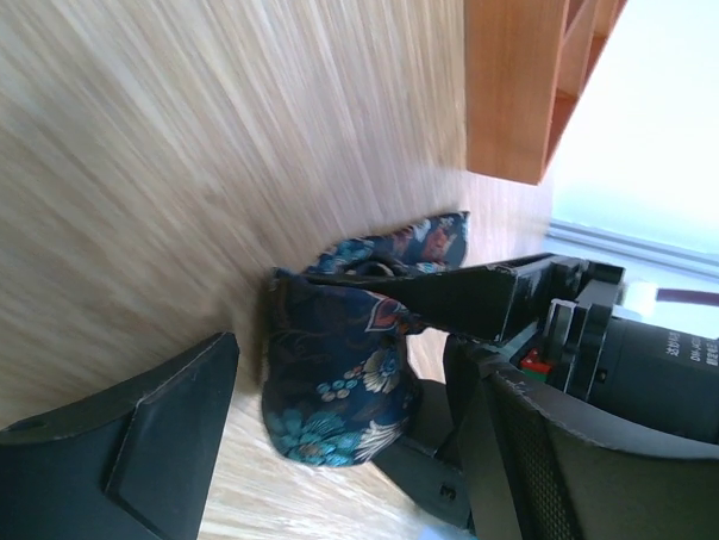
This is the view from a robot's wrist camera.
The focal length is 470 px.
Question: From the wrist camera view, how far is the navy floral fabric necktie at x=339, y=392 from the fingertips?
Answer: About 18 mm.

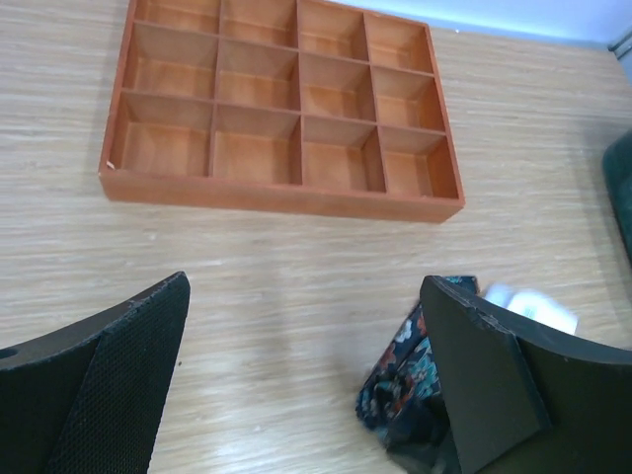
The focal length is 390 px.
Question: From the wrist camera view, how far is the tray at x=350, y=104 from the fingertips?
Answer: About 367 mm.

